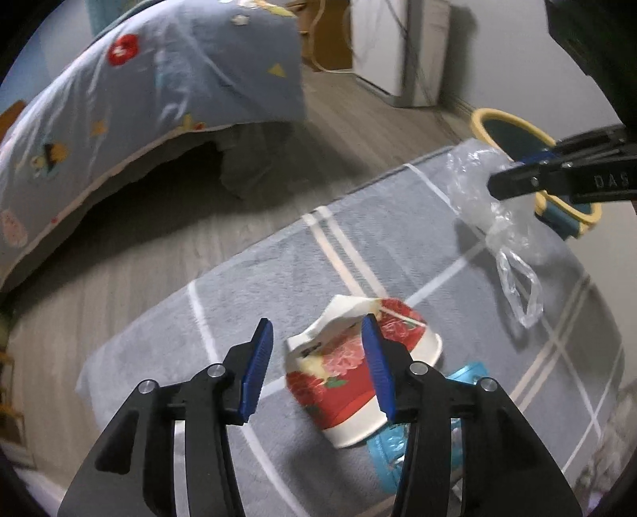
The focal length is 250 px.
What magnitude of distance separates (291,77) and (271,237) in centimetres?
38.7

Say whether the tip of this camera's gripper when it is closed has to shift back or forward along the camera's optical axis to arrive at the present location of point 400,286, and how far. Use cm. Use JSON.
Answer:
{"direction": "forward", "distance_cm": 4.7}

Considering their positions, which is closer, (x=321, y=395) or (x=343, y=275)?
(x=321, y=395)

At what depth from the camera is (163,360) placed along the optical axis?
0.505ft

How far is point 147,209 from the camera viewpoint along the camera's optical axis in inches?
22.84

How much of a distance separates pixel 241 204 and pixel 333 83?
0.877 meters

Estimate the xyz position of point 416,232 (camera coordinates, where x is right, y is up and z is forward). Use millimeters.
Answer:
(84, 26, 199)

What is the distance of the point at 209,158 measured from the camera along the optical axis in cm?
67.2

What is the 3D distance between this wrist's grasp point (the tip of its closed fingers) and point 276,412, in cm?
7.0

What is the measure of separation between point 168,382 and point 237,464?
0.080 meters

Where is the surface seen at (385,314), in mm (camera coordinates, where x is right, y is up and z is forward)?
(39, -30, 139)

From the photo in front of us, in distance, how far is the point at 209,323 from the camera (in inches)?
6.67

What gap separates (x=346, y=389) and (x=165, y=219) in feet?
2.055

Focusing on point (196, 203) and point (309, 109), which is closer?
point (196, 203)

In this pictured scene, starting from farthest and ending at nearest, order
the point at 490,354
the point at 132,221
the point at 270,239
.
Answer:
the point at 132,221 → the point at 270,239 → the point at 490,354

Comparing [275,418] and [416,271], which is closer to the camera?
[275,418]

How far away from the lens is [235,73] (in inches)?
12.98

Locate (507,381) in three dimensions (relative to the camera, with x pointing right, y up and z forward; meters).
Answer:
(0.145, -0.090, 0.129)

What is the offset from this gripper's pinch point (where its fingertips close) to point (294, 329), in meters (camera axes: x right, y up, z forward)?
(-0.017, -0.011, 0.035)

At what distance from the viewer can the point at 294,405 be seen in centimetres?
14.0

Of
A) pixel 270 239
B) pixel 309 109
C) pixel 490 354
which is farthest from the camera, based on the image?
pixel 309 109

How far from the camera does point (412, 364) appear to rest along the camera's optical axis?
7.5cm

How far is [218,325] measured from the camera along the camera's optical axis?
0.168m

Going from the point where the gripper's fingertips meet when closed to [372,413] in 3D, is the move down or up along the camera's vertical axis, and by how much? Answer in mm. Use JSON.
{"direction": "down", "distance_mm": 51}

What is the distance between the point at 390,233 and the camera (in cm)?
20.0

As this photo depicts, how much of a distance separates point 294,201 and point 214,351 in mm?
435

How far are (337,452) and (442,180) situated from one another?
26.5 centimetres
